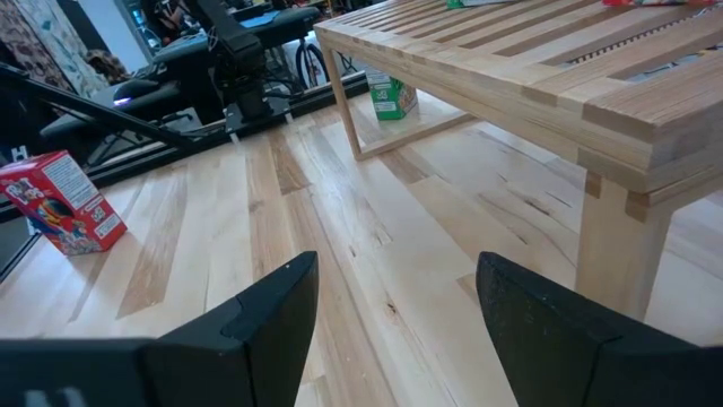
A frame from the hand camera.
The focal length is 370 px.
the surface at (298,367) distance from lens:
0.087m
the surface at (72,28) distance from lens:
3.554m
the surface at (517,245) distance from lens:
0.295m
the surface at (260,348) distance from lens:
0.064m
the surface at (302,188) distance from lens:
0.461m
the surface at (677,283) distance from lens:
0.231m
